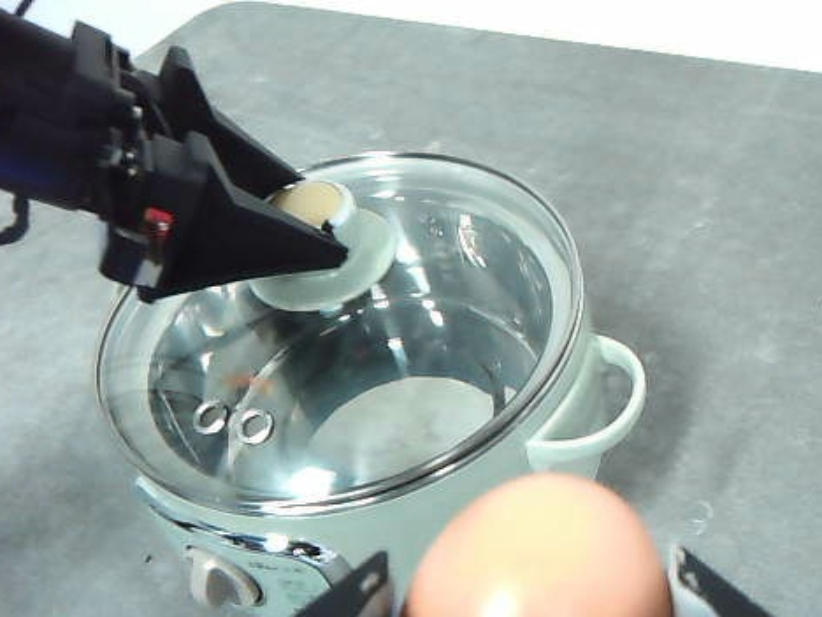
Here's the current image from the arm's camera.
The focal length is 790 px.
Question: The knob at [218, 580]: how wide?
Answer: 33 millimetres

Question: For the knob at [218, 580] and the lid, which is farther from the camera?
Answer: The lid

